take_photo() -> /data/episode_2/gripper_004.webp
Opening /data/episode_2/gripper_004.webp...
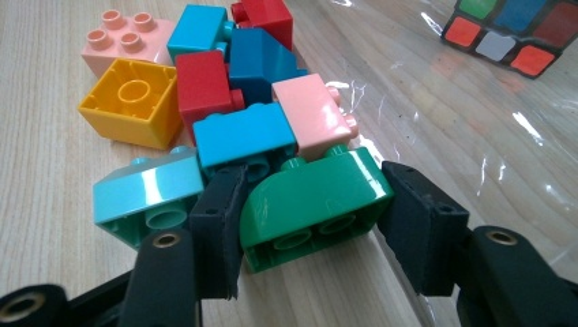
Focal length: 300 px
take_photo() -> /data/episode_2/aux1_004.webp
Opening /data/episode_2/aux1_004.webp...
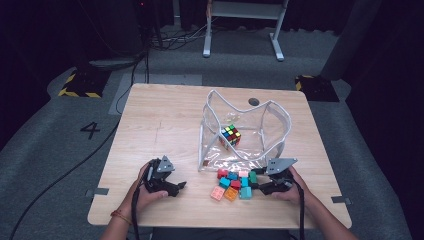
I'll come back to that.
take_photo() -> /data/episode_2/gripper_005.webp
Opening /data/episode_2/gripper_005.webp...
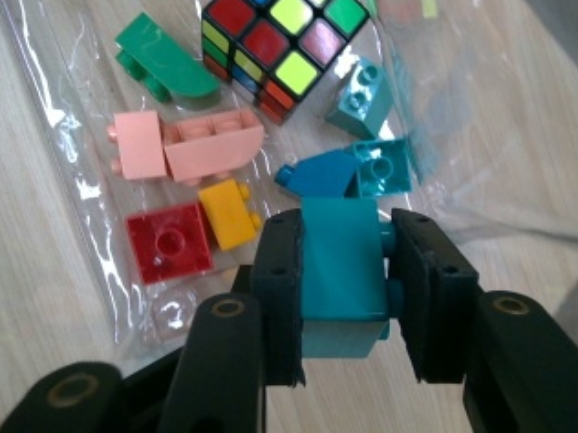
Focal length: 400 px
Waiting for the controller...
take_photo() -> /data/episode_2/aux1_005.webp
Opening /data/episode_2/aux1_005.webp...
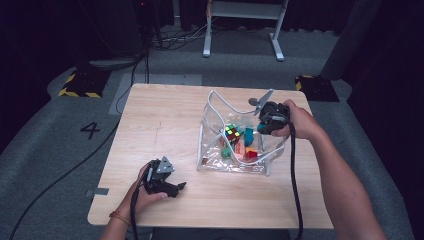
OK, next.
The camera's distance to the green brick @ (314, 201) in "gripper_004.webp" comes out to eight centimetres.
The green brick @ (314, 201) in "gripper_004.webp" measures four centimetres across.
